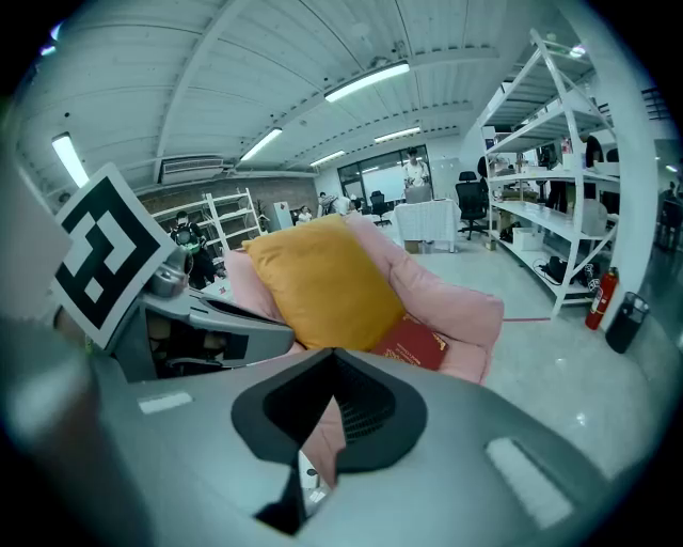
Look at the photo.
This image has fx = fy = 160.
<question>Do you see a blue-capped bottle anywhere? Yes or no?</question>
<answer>no</answer>
